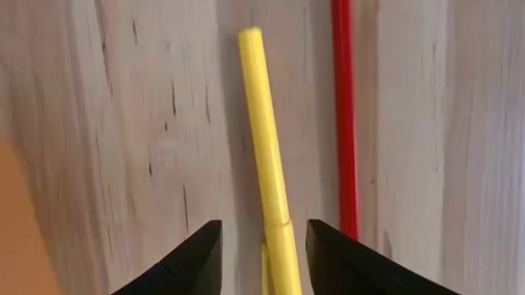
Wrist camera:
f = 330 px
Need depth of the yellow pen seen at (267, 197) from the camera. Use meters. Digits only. 0.134
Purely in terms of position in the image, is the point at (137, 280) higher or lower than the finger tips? lower
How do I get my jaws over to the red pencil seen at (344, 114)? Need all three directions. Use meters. 0.032 right; 0.032 up; 0.037 forward
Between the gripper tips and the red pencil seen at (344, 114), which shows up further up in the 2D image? the red pencil seen at (344, 114)
